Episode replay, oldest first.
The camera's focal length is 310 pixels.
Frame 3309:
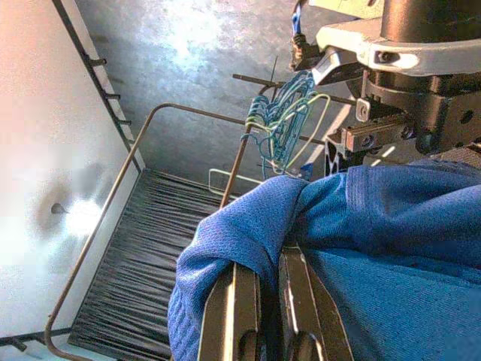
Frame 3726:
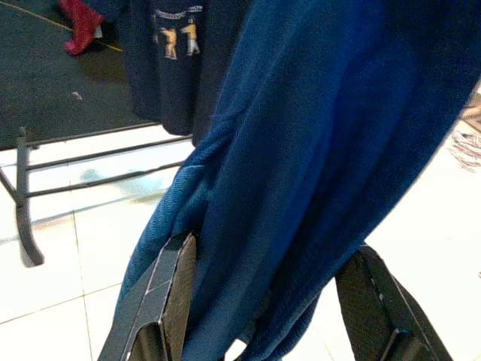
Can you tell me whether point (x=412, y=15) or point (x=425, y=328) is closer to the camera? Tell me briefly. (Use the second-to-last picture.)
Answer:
The nearer to the camera, of point (x=412, y=15) and point (x=425, y=328), is point (x=425, y=328).
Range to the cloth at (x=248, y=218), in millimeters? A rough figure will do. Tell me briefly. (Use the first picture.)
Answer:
The z-distance from the camera to the cloth at (x=248, y=218) is 91 mm.
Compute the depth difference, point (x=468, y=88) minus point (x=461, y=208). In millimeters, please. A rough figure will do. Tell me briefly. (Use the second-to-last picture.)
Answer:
Point (x=468, y=88) is farther from the camera than point (x=461, y=208) by 31 mm.
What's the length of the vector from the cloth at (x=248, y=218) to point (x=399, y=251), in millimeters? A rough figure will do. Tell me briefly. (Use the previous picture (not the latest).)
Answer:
A string stretched from the cloth at (x=248, y=218) to point (x=399, y=251) would measure 50 mm.
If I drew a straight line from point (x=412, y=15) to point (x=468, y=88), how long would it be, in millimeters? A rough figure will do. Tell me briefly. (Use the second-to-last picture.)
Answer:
Measured point to point, point (x=412, y=15) and point (x=468, y=88) are 36 mm apart.
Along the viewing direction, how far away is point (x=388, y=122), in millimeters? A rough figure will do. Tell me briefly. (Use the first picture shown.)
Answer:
The z-distance from the camera to point (x=388, y=122) is 144 mm.
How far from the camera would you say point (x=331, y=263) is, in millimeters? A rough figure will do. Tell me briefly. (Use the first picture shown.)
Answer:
The depth of point (x=331, y=263) is 96 mm.
